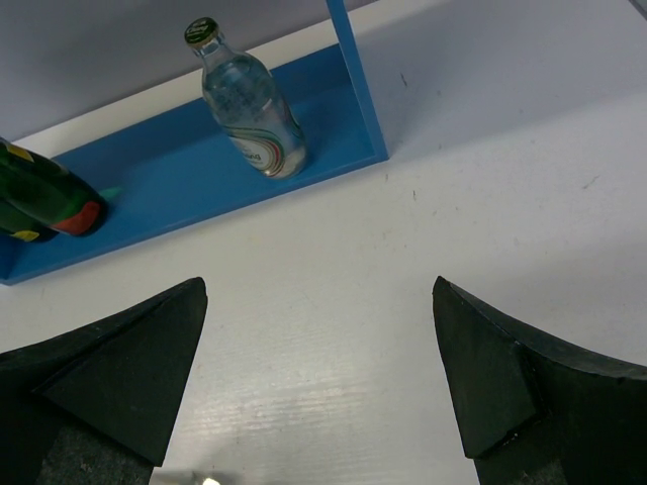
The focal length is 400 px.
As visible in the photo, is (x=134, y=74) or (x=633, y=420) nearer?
(x=633, y=420)

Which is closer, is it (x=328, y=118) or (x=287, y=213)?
(x=287, y=213)

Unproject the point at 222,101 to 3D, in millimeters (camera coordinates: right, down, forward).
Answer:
(-92, -117, 334)

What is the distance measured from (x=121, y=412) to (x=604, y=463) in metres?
0.10

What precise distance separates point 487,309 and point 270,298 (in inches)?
11.62

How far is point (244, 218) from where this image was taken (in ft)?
1.44

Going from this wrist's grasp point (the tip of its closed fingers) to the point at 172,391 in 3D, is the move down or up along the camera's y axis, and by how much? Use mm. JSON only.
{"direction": "down", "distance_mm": 28}

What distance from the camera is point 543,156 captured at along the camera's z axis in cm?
36.3

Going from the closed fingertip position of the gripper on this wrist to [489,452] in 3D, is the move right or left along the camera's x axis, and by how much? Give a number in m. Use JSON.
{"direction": "right", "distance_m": 0.043}

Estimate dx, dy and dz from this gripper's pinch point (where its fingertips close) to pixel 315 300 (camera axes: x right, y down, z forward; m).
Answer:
(-0.009, 0.037, 0.219)

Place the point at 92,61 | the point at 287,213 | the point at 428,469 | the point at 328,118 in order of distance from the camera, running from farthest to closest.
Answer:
the point at 92,61 > the point at 328,118 > the point at 287,213 > the point at 428,469

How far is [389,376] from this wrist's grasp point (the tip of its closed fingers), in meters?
0.20

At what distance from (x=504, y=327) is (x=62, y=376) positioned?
0.309 ft

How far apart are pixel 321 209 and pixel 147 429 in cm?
32.0

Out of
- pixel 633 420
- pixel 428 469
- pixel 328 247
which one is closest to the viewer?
pixel 633 420

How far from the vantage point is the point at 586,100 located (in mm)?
375

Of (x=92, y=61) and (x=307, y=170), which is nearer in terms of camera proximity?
(x=307, y=170)

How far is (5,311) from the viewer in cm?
49.0

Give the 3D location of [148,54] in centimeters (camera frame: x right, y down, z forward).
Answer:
(-26.8, -27.2, 57.4)

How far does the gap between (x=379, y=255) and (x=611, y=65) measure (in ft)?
0.97

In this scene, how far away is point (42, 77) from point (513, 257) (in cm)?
68.8

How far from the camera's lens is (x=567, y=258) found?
0.32 metres

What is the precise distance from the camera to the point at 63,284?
0.48 meters

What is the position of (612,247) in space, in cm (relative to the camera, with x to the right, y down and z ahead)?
(22.2, 0.5, 31.1)

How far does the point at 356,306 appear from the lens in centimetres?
35.4

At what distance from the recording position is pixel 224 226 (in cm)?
44.2

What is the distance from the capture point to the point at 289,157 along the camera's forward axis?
0.40 metres
